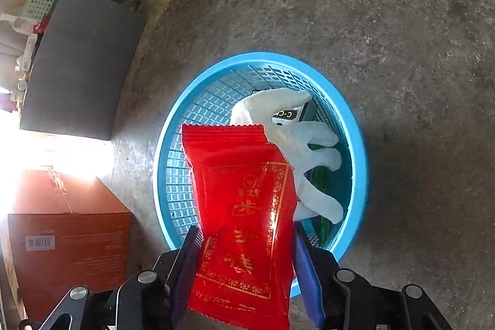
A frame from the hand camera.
Were the two exactly the same model, which would appear bigger in this gripper's view, the glove or the red snack packet at [246, 222]? Format: JSON
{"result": "the red snack packet"}

Cutting away the image from the top down, is the red snack packet at [246, 222] gone before the glove? Format: JSON
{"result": "no"}

Suppose the lens faces south horizontally: is the orange cardboard box at [70, 246] more to the west or east of the image centre? Format: JSON
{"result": "east"}

Suppose the gripper picks items starting from the bottom of the frame and working up. Which of the glove or the red snack packet at [246, 222] does it pick first? Format: JSON
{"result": "the red snack packet"}

